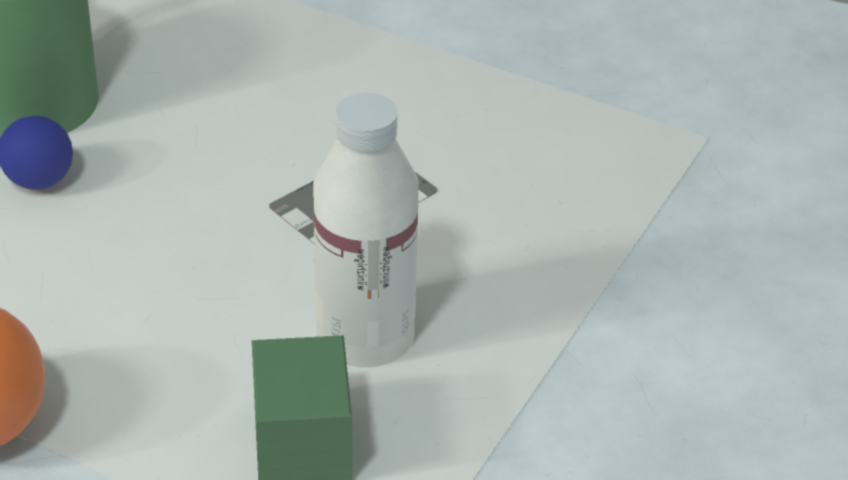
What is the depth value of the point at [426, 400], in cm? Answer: Approx. 96.8 centimeters.
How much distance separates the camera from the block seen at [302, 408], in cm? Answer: Approx. 89.5 centimeters.
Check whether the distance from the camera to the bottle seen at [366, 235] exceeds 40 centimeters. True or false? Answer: True.
